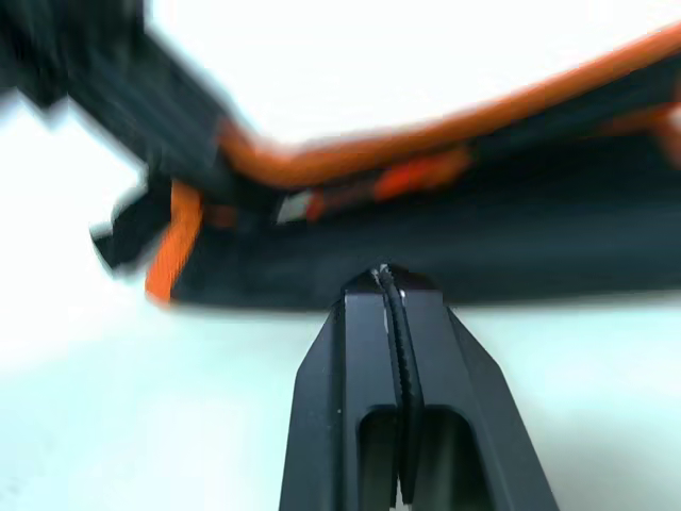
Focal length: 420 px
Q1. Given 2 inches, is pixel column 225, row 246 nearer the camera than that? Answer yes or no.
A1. no

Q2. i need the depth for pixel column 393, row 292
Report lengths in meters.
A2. about 0.077 meters

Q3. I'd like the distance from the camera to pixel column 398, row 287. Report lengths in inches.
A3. about 3.0 inches

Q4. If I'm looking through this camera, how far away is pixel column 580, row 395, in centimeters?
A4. about 9.2 centimeters

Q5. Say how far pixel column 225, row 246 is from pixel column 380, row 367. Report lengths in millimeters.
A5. about 80 millimeters

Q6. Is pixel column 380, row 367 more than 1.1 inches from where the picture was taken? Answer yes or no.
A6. yes

